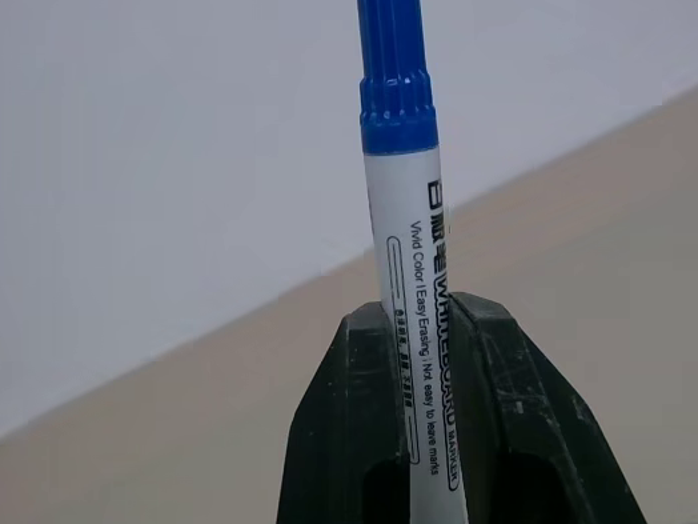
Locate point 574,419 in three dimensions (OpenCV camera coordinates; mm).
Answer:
(28, 19, 63)

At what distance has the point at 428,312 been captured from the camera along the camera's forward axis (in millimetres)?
91

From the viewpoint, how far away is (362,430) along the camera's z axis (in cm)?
6.3

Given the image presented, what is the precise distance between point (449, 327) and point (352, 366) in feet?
0.084

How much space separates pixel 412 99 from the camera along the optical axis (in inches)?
3.23

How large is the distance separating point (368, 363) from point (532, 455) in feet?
0.082

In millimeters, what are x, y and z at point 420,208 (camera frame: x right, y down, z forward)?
(12, -9, 87)

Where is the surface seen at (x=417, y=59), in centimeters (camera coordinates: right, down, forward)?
(1.1, -3.2, 8.2)

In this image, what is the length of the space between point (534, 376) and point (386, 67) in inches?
2.00

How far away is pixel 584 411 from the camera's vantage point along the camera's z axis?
0.065 meters

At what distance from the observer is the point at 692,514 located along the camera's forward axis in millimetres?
239

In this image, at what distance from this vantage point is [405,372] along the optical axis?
0.307ft

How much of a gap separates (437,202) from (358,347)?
28 millimetres

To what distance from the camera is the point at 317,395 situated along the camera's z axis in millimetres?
71

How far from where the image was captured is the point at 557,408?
2.54 inches

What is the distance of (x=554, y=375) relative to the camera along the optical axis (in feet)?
0.228

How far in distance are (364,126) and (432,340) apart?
0.039 meters
